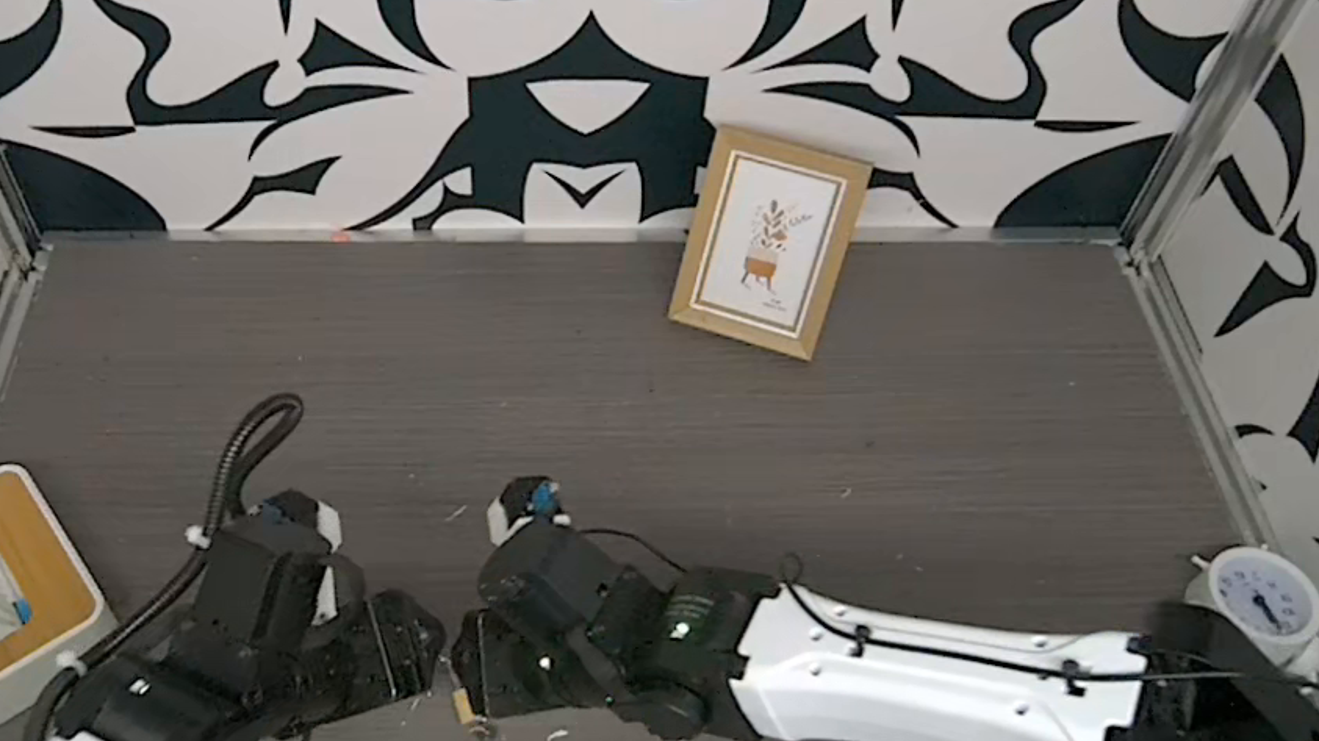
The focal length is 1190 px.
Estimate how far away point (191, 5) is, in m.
1.077
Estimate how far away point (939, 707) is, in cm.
52.2
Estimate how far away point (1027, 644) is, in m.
0.516
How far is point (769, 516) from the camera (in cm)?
103.9
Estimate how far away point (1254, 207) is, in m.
1.118
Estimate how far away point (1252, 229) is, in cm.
112.9
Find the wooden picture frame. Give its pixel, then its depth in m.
(764, 225), 1.118 m
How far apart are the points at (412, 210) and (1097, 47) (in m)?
0.689
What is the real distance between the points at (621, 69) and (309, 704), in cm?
69.7
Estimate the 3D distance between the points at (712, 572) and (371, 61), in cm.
69.1
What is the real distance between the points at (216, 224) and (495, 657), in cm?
70.2
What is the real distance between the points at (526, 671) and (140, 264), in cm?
72.2
